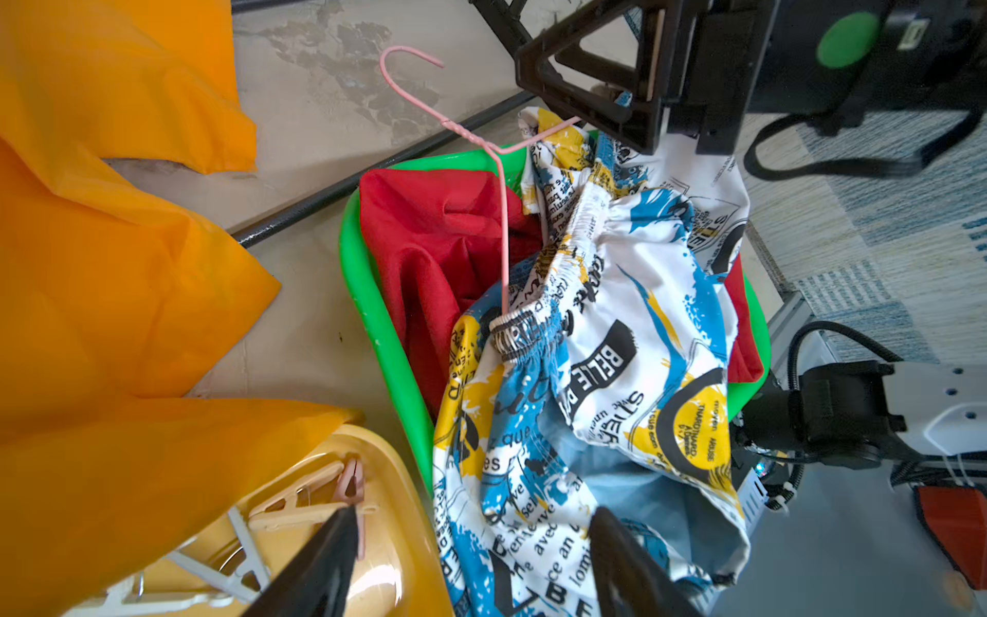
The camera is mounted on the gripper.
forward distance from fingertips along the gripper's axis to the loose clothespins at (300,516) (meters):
0.07
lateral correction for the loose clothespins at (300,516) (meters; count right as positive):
-0.11
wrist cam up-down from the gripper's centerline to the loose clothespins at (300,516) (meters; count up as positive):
-0.12
